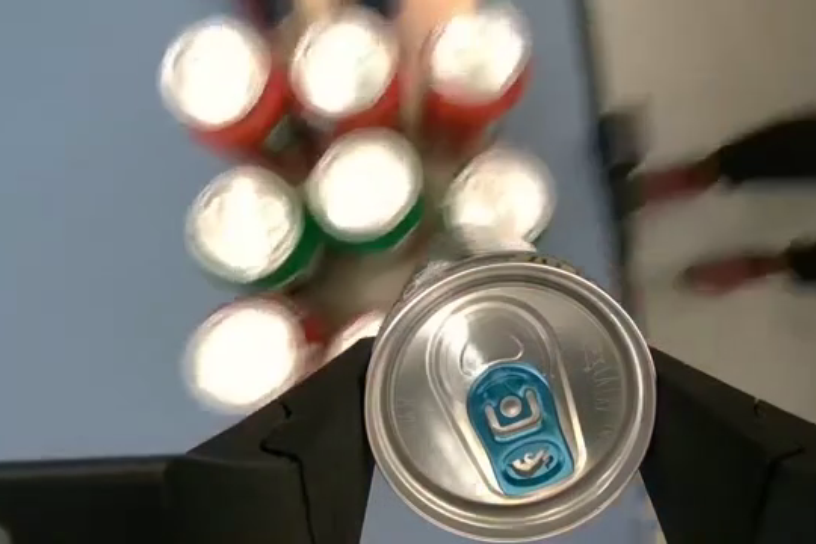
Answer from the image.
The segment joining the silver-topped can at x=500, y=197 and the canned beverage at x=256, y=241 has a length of 13.5 cm.
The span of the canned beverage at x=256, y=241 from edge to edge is 6.3 cm.
